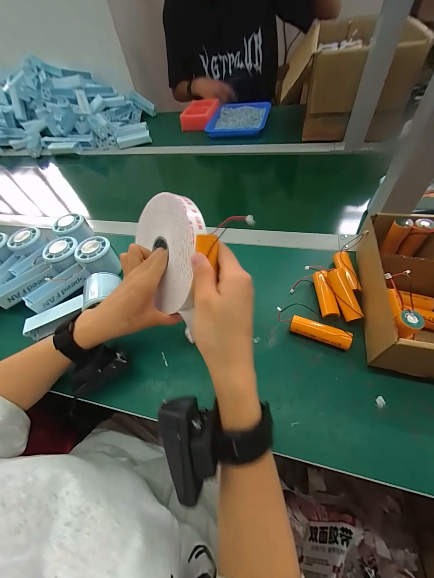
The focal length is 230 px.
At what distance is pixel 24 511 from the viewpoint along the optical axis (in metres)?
0.166

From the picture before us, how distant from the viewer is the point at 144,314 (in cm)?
26.6

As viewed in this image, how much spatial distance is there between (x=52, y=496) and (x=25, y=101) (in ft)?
3.688

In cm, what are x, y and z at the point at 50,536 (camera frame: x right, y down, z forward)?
(-11.6, 17.3, 16.4)

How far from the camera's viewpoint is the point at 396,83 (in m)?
0.476

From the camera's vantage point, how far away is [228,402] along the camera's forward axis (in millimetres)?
180

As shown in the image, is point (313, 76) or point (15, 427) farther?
point (313, 76)

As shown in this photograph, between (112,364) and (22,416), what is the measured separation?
0.422 ft

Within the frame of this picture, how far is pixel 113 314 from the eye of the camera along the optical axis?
26.1 centimetres

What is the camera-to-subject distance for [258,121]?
0.708m

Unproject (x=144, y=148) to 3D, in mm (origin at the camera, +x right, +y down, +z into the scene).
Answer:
(-218, -422, 705)

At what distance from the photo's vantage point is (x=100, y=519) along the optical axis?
17.7 centimetres

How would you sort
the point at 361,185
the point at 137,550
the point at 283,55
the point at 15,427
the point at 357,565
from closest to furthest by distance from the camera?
the point at 137,550, the point at 15,427, the point at 357,565, the point at 361,185, the point at 283,55

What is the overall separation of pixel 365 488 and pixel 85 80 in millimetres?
1491

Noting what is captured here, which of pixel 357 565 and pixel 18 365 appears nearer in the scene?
pixel 18 365

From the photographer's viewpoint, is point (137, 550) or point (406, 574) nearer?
point (137, 550)

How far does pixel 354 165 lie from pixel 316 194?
0.155 m

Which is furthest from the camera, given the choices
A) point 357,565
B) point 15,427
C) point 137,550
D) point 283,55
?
point 283,55

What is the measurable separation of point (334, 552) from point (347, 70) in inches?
38.78

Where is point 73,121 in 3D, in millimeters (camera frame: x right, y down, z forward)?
(-455, -532, 741)

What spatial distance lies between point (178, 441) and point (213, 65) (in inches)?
45.76

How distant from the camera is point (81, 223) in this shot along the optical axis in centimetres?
43.5

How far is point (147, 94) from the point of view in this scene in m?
1.029
